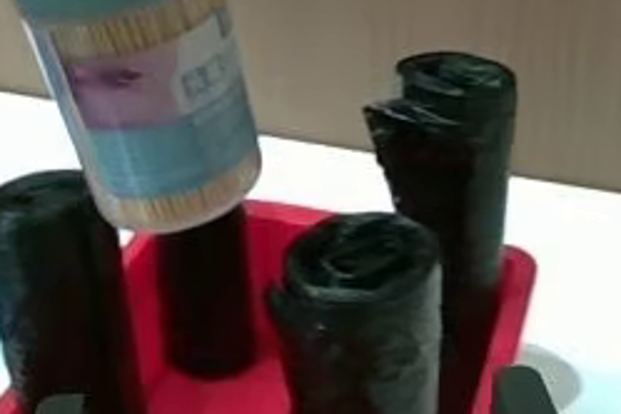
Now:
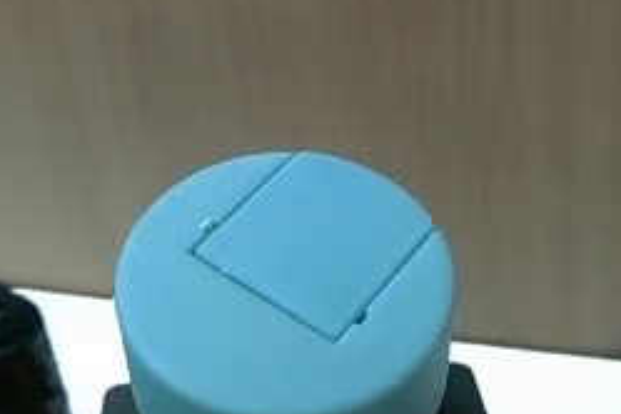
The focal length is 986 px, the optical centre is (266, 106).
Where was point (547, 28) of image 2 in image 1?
out of view
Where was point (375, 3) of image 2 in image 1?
out of view
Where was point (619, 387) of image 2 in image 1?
out of view
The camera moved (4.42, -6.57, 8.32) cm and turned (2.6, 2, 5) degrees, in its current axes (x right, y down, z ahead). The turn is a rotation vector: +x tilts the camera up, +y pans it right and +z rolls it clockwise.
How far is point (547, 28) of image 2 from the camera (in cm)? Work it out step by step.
Same point in image 1: out of view, so can't triangulate
Depth by eye ≈ 43.2 cm
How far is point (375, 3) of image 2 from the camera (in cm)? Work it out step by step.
Same point in image 1: out of view, so can't triangulate
Depth by eye ≈ 45.4 cm
